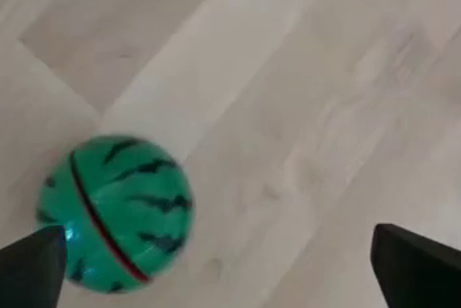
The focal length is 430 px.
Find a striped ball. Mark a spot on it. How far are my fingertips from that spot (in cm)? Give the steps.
Where the fingertips would meet: pixel (218, 242), depth ~ 10.9 cm
Striped ball: pixel (116, 195), depth ~ 15.1 cm
Ahead = object depth - fingertip depth = 15.1 - 10.9 = 4.2 cm
Right of the fingertips ~ -3.1 cm
Down from the fingertips ~ -0.9 cm
Total distance = sqrt(ahead**2 + right**2 + down**2) = sqrt(4.2**2 + (-3.1)**2 + (-0.9)**2) = 5.3 cm
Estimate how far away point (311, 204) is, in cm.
25.7
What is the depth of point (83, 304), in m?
0.207
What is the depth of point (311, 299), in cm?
26.5
